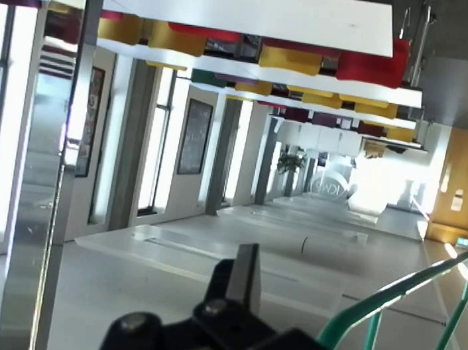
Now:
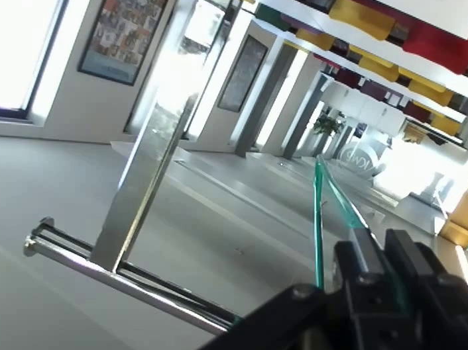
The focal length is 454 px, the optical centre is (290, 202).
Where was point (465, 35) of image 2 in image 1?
[388, 53]
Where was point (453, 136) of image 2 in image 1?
[411, 142]
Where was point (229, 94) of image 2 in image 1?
[186, 158]
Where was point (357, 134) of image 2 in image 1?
[321, 163]
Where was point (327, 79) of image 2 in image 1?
[277, 120]
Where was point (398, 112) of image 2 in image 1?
[353, 134]
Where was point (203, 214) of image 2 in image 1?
[188, 284]
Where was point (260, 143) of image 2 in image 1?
[229, 197]
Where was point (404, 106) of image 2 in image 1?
[357, 127]
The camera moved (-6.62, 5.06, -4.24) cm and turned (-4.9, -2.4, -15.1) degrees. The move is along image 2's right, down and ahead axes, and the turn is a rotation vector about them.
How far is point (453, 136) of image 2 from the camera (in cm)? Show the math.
Match in image 1: (411, 142)
Lens distortion: small
With the camera's turn undone = (411, 142) rotated by (4.9, 2.4, 15.1) degrees = (450, 139)
Parallax in x = 450 - 453 = -3 px, too small to triangulate
Depth by eye ≈ 736.6 cm
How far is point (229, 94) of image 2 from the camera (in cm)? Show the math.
Match in image 1: (186, 158)
Lens distortion: small
With the camera's turn undone = (186, 158) rotated by (4.9, 2.4, 15.1) degrees = (224, 96)
Parallax in x = 224 - 229 = -5 px, too small to triangulate
Depth by eye ≈ 688.3 cm
